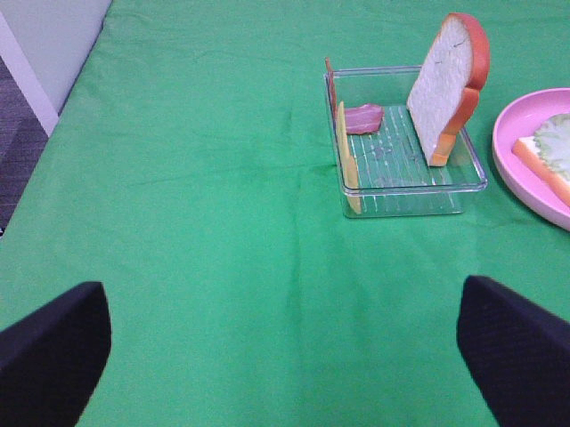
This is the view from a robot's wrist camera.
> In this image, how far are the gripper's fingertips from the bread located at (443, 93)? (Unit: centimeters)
~38.7 cm
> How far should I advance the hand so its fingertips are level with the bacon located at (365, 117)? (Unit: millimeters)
~419 mm
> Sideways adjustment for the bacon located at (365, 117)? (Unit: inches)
4.1 in to the right
